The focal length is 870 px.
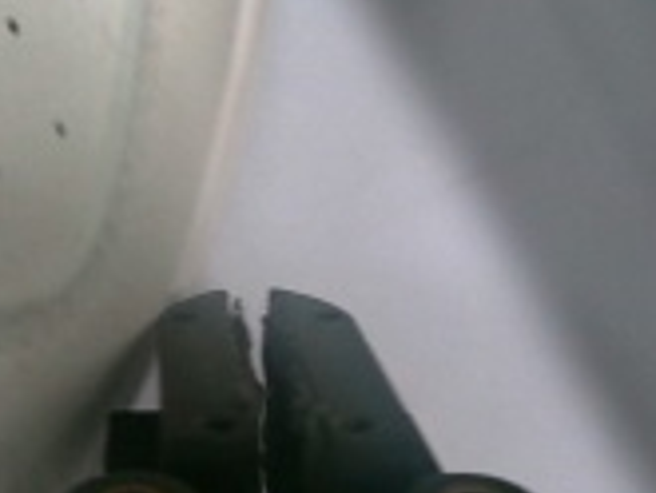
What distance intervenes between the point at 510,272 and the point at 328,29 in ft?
0.153

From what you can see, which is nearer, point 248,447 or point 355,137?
point 248,447

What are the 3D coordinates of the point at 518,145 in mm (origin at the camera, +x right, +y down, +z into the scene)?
(28, -15, 141)

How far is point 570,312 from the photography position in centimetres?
14.2

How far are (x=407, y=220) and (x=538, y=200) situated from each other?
20 mm

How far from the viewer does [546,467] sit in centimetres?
14.2

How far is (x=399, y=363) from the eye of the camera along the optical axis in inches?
5.45

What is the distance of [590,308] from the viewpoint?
143 millimetres

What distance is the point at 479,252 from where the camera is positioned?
14.0cm

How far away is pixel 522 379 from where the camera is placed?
14.1 cm

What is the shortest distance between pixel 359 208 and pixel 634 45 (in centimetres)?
4.8

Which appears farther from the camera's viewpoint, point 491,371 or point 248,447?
point 491,371

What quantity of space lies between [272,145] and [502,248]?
0.039 metres

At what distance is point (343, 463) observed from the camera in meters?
0.075

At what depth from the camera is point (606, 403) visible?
0.143 metres

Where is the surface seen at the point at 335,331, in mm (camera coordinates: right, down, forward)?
(1, 9, 96)

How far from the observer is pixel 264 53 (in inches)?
5.29

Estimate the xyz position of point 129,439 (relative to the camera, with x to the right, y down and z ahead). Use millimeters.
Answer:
(-20, 20, 85)

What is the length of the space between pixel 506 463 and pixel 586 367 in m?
0.019
